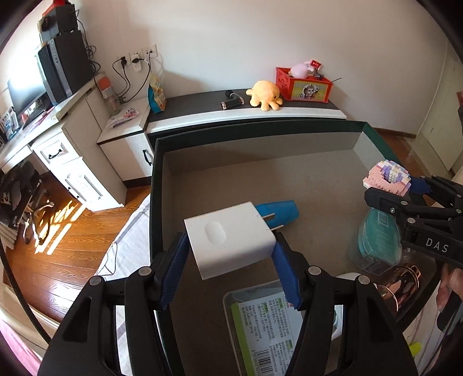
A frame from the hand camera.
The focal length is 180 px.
<question>distance camera the white block
Answer in centimetres.</question>
<answer>9.8 cm</answer>
<question>What's the white block's width in centimetres?</question>
<answer>4.7 cm</answer>
